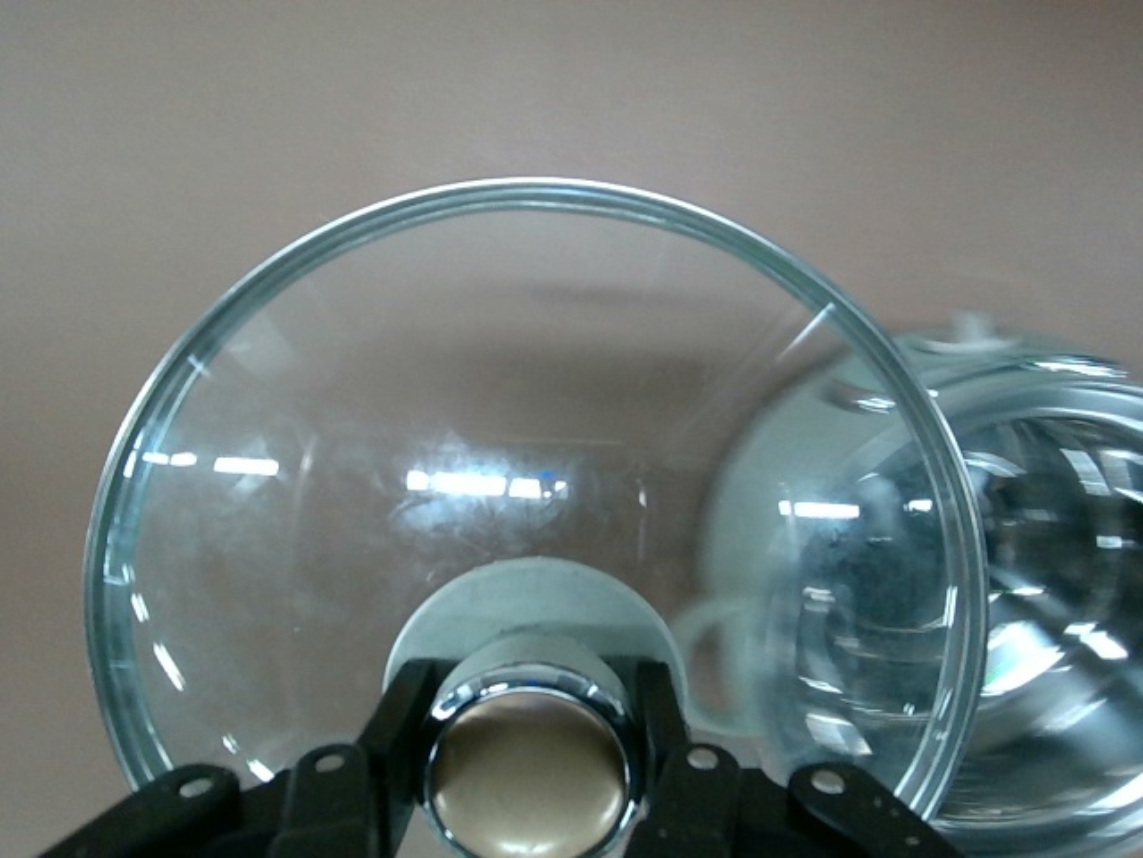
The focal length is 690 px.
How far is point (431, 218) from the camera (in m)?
0.181
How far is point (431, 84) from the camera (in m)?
0.364
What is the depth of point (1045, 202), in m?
0.375
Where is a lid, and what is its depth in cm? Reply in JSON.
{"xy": [483, 374], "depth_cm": 35.3}
